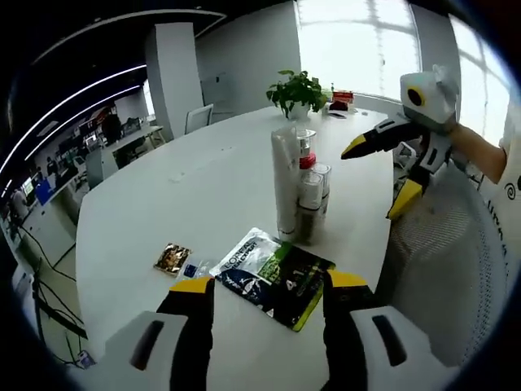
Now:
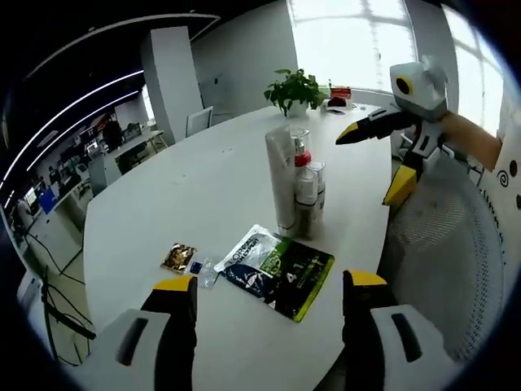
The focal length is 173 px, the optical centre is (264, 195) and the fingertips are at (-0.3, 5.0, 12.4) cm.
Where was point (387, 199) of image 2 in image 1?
[392, 213]
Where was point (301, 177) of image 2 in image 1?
[305, 180]
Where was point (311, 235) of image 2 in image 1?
[312, 241]
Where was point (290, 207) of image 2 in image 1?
[292, 211]
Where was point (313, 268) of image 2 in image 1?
[313, 275]
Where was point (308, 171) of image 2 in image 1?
[312, 174]
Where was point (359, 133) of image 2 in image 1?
[366, 147]
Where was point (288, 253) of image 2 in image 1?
[288, 259]
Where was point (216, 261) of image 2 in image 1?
[212, 264]
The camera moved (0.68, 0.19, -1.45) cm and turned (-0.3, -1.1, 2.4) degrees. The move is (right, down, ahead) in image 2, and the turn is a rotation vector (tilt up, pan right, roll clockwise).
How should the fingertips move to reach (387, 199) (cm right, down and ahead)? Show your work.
Same point in image 1: (392, 213)
Lens distortion: too large to triangulate
Depth ≈ 14.5 cm
Right of the camera ≈ 12.7 cm
Down from the camera ≈ 0.4 cm
Offset = (right, down, depth) − fingertips = (12.7, 0.4, 14.5) − (-0.3, 5.0, 12.4) = (13.0, -4.6, 2.1) cm
Between the fingers? no
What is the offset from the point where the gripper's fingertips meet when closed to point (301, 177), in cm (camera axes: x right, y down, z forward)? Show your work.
Same point in image 1: (305, 180)
Lens distortion: small
Corrected for the turn = (305, 180) rotated by (0.3, 1.1, -2.4) degrees = (308, 177)
Shift in x = 308 − 301 = 7 px, too small to triangulate
Depth ≈ 22.4 cm
Right of the camera = (x − centre x) × depth ÷ focal length = (301 − 264) × 22.4 ÷ 173 = 4.8 cm
Down from the camera = (y − centre y) × depth ÷ focal length = (177 − 195) × 22.4 ÷ 173 = -2.3 cm
Offset = (right, down, depth) − fingertips = (4.8, -2.3, 22.4) − (-0.3, 5.0, 12.4) = (5.1, -7.3, 10.0) cm
Between the fingers? no
